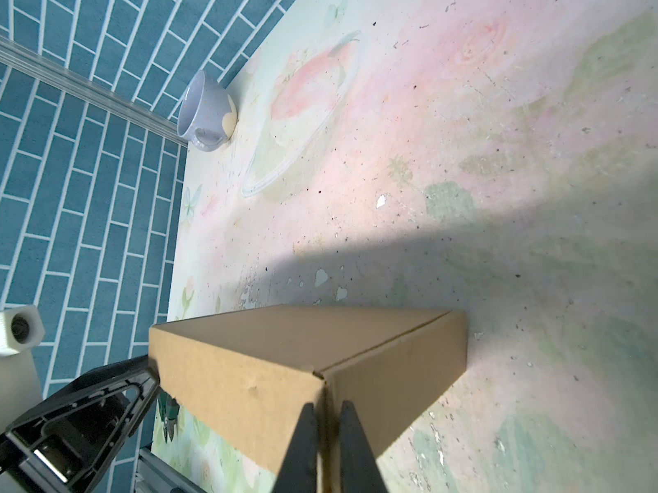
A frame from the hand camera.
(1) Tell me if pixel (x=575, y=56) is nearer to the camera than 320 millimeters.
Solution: yes
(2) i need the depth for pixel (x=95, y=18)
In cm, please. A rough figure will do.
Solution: Somewhere near 54 centimeters.
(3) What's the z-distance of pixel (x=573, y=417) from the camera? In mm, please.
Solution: Its depth is about 152 millimeters.
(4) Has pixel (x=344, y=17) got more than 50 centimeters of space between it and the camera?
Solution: no
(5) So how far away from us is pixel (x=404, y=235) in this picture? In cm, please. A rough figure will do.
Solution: I'd say 25 centimeters.
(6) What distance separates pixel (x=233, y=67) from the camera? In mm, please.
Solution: About 637 millimeters.
